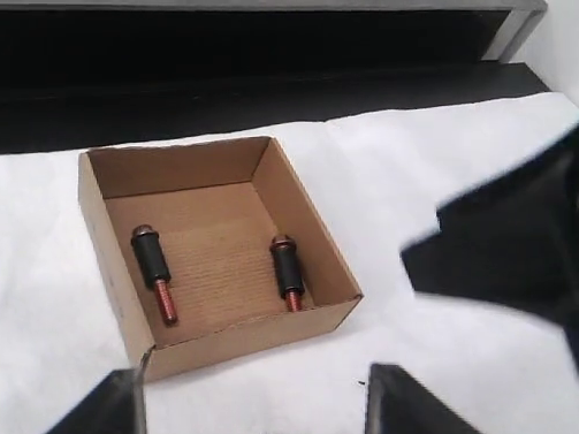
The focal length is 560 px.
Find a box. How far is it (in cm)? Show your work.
Position in the image: (250, 341)
Opposite edges: (101, 272), (316, 212)
Size in pixels = √((316 - 101)² + (272 - 212)²) = 223 px
Physical size ≈ 15.8 cm
Depth = focal length × physical size / size in pixels = 560 × 15.8 / 223 = 39.7 cm
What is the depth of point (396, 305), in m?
0.449
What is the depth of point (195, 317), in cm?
39.2
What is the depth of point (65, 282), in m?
0.381
